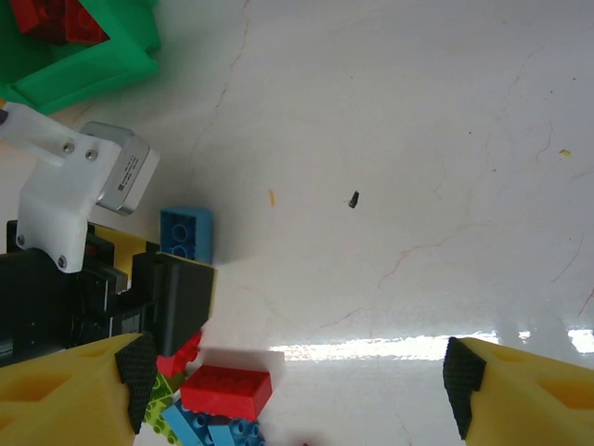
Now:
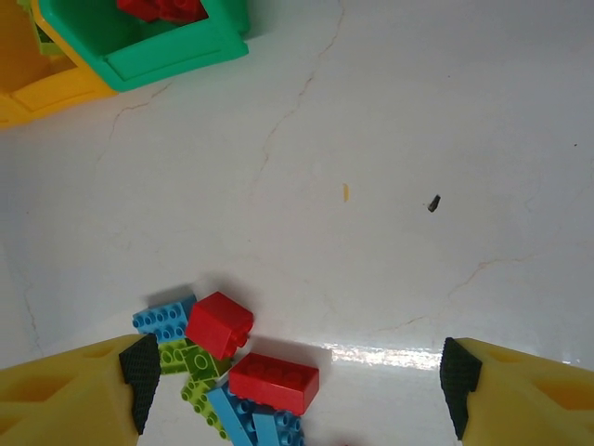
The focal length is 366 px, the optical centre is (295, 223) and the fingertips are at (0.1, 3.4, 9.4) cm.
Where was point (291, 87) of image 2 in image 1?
[208, 100]
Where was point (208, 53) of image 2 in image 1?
[117, 73]
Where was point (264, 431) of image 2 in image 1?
[222, 442]
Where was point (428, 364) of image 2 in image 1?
[368, 354]
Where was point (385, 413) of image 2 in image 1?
[337, 406]
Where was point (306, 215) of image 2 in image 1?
[238, 223]
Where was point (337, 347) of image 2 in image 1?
[284, 349]
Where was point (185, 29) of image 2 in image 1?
[89, 51]
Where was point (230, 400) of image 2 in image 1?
[185, 416]
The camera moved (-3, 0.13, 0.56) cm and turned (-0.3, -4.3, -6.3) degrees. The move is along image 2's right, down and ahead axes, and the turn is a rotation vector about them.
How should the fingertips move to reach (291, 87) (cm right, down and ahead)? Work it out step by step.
In image 1: (208, 100)
Lens distortion: small
Corrected for the turn = (208, 100) rotated by (0.3, 4.3, 6.3) degrees = (250, 92)
Disparity in x = 250 − 291 = -41 px
Pixels from centre = 250 − 295 = -45 px
Depth = (focal length × move right − pixels from centre × move ahead) / disparity = (366 × (-3) − (-45) × 0.56) / (-41) = (-1098 − (-25.2)) / (-41) = -1072.8 / (-41) = 26.2 cm
Right of the camera = (x − centre x) × depth / focal length = (291 − 295) × 26.2 / 366 = -0.3 cm
Down from the camera = (y − centre y) × depth / focal length = (87 − 223) × 26.2 / 366 = -9.7 cm
From the fingertips = (right, down, depth) − fingertips = (-0.3, -9.7, 26.2) − (0.1, 3.4, 9.4) = (-0.4, -13.1, 16.8) cm
If I closed now, would that point be between the fingertips? no
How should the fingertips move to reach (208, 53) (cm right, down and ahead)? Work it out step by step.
In image 1: (117, 73)
Lens distortion: small
Corrected for the turn = (117, 73) rotated by (0.3, 4.3, 6.3) degrees = (166, 59)
Disparity in x = 166 − 208 = -42 px
Pixels from centre = 166 − 295 = -129 px
Depth = (focal length × move right − pixels from centre × move ahead) / disparity = (366 × (-3) − (-129) × 0.56) / (-42) = (-1098 − (-72.24)) / (-42) = -1025.76 / (-42) = 24.4 cm
Right of the camera = (x − centre x) × depth / focal length = (208 − 295) × 24.4 / 366 = -5.8 cm
Down from the camera = (y − centre y) × depth / focal length = (53 − 223) × 24.4 / 366 = -11.3 cm
From the fingertips = (right, down, depth) − fingertips = (-5.8, -11.3, 24.4) − (0.1, 3.4, 9.4) = (-5.9, -14.7, 15.0) cm
If I closed now, would that point be between the fingertips? no
